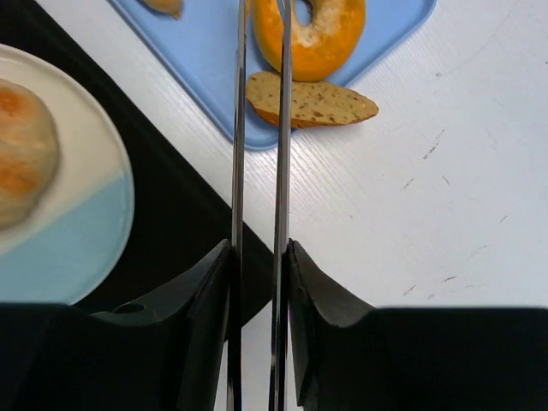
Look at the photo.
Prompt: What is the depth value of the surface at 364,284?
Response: 12.5 in

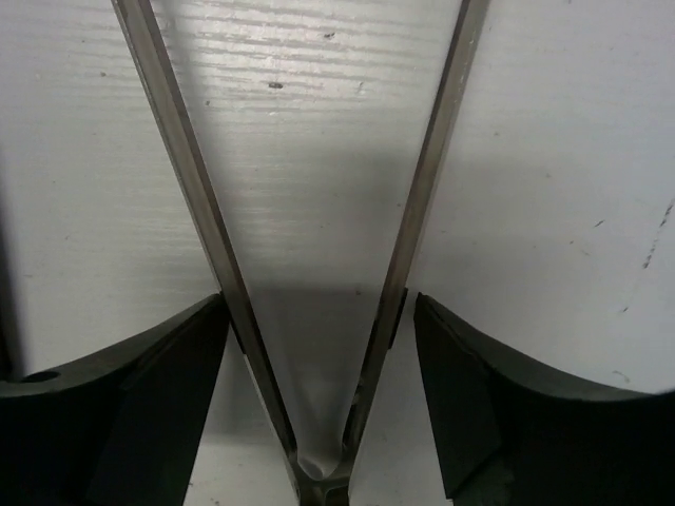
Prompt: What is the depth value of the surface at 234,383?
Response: 6.3 in

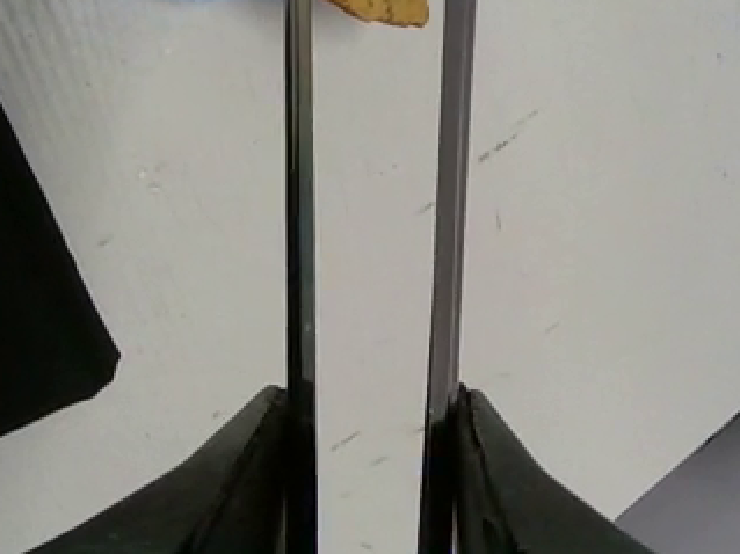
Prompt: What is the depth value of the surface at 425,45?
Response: 12.7 in

